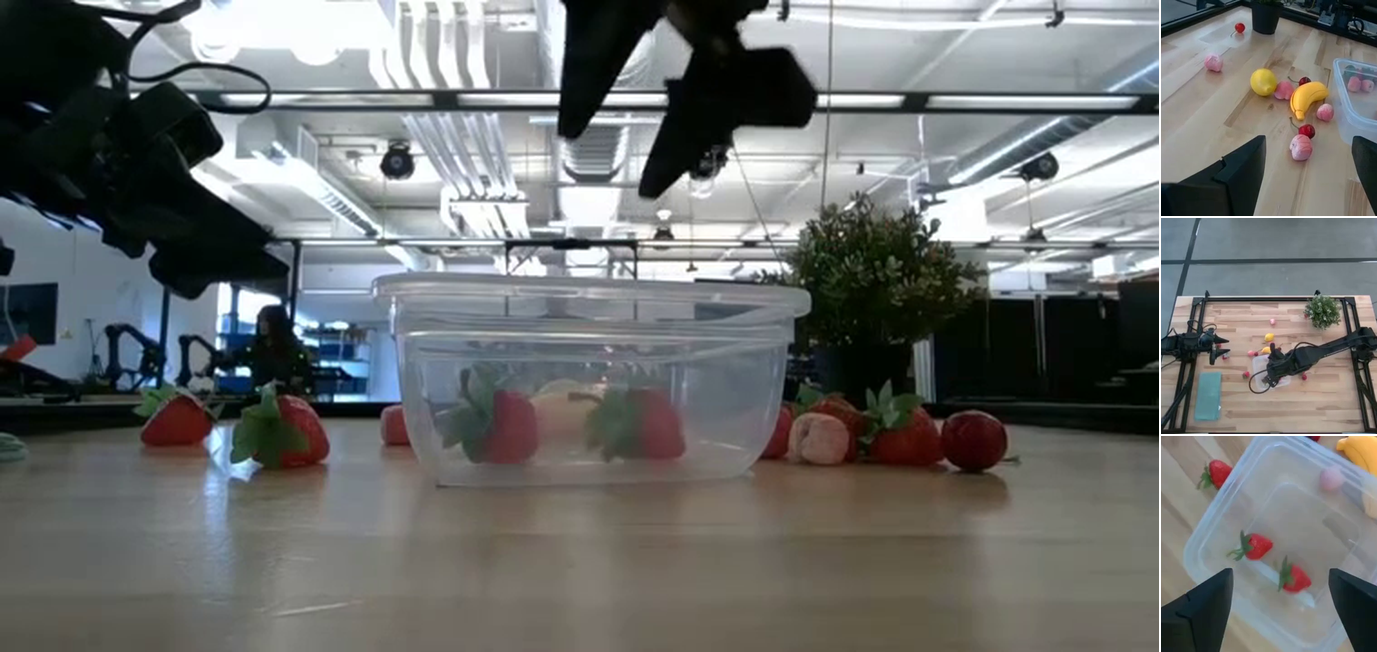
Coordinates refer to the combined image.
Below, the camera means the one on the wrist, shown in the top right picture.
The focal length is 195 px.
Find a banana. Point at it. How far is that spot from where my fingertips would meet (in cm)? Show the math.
Where the fingertips would meet: pixel (1310, 144), depth ≈ 11.0 cm
Banana: pixel (1309, 98), depth ≈ 38.5 cm
Forward = object depth - fingertip depth = 38.5 - 11.0 = 27.5 cm
Right of the fingertips ≈ 2.4 cm
Down from the fingertips ≈ -4.3 cm
Total distance = √(forward² + right² + down²) = √(27.5² + 2.4² + (-4.3)²) = 27.9 cm
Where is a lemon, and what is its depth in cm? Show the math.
Pixel: (1262, 81)
Edge pixels: (1263, 68), (1263, 96)
Size in pixels = 96 - 68 = 28 px
Actual size ≈ 5.6 cm
Depth = focal length × actual size / size in pixels = 195 × 5.6 / 28 = 39.0 cm
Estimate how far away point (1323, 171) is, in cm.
29.6
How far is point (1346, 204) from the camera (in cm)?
26.5
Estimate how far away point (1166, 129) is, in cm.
29.1
